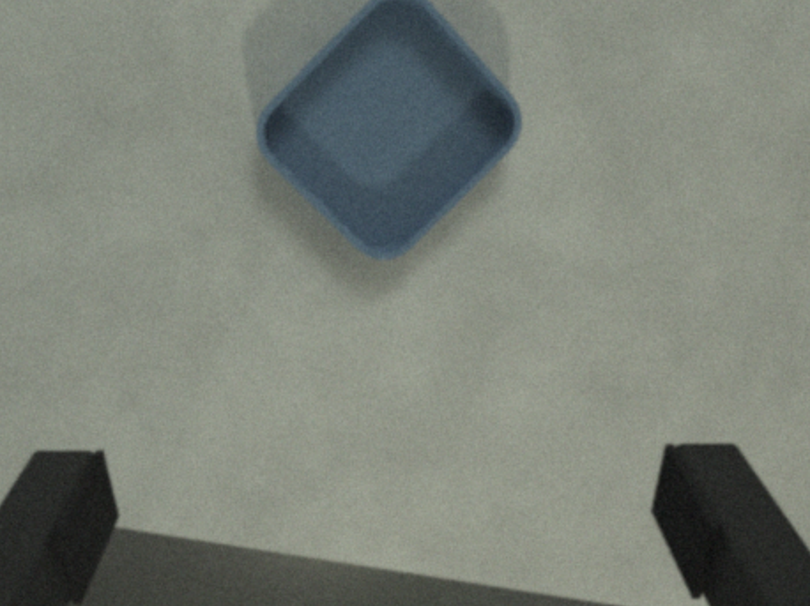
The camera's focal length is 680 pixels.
Aligning the TCP with pixel <634, 474> requires a shift to the right.
With the gripper as reference, pixel <646, 50> sits to the right.
In the camera picture, the vertical way to aim at pixel <646, 50> is up.
From the end effector fingertips to the tray at <389, 124> it is 24 cm.
Depth-wise, along the approach, pixel <646, 50> lies in front of the fingers by 27 cm.
